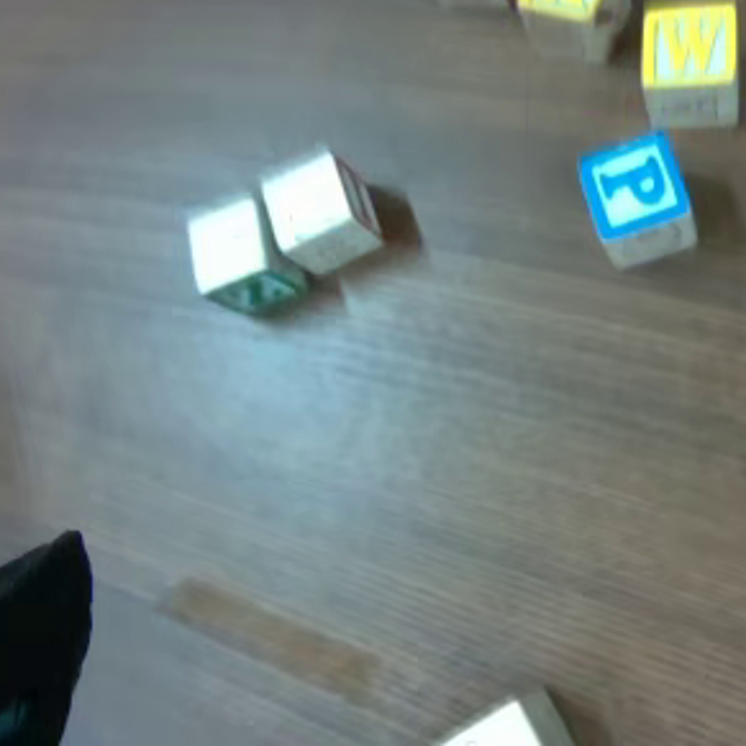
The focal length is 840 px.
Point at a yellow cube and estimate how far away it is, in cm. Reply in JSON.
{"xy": [690, 24], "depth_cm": 27.3}
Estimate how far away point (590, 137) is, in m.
0.307
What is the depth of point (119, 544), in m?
0.318
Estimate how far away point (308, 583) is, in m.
0.291
